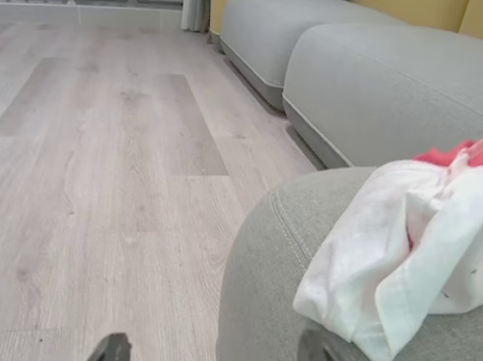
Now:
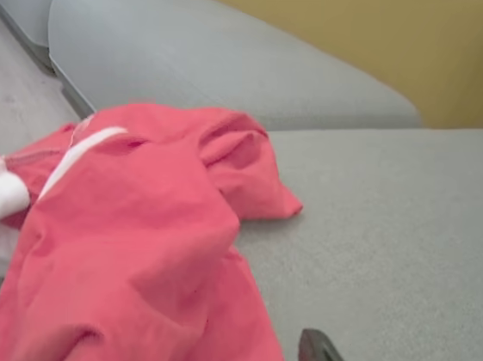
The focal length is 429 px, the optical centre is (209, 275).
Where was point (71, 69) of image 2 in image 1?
[306, 107]
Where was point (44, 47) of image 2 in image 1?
[278, 88]
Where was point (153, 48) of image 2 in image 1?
[427, 82]
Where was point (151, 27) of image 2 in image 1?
[421, 61]
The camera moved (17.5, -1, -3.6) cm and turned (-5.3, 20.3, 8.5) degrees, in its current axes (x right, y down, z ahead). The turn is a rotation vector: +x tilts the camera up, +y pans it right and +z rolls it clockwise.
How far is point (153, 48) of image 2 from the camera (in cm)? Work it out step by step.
Match in image 1: (427, 82)
Lens distortion: small
Corrected for the turn = (427, 82) rotated by (5.3, -20.3, -8.5) degrees = (234, 35)
Disparity in x = 234 − 153 = 81 px
Pixels from centre = 234 − 209 = 25 px
Depth = (focal length × move right − pixels from centre × move ahead) ÷ disparity = (429 × 17.5 − 25 × (-3.6)) ÷ 81 = (7507.5 − (-90)) ÷ 81 = 7597.5 ÷ 81 = 93.8 cm
